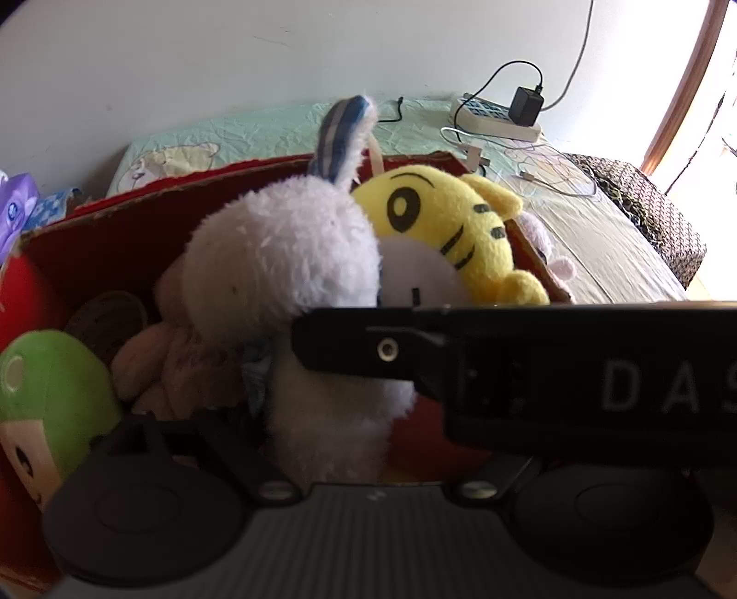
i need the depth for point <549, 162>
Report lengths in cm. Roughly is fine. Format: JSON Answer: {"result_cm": 51}
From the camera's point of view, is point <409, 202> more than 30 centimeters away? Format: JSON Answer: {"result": false}
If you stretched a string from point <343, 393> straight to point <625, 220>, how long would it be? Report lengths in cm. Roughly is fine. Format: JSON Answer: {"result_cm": 57}
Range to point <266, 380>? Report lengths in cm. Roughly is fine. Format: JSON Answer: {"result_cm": 10}
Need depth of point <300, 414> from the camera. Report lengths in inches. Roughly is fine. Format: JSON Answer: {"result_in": 4}
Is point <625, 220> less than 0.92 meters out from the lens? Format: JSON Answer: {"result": true}
